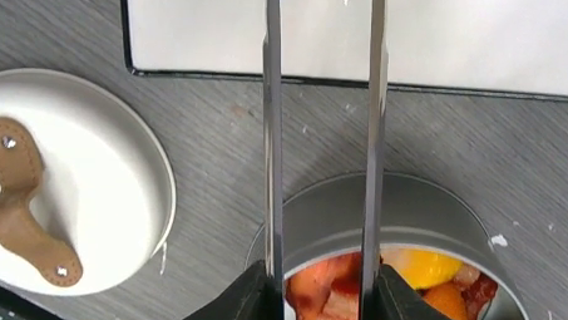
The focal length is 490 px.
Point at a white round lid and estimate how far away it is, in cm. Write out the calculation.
Pixel: (105, 196)
Opposite edges: (55, 72), (55, 294)
Span in the image = 294 - 72 = 222 px
True span ~ 10.6 cm
Depth = focal length * true span / span in the image = 490 * 10.6 / 222 = 23.4 cm
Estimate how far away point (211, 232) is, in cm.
25.2
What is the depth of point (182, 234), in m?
0.252
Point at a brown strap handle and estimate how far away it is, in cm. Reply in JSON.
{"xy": [11, 146], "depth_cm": 20.1}
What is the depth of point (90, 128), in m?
0.203
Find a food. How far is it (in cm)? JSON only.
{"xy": [324, 293], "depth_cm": 23.4}
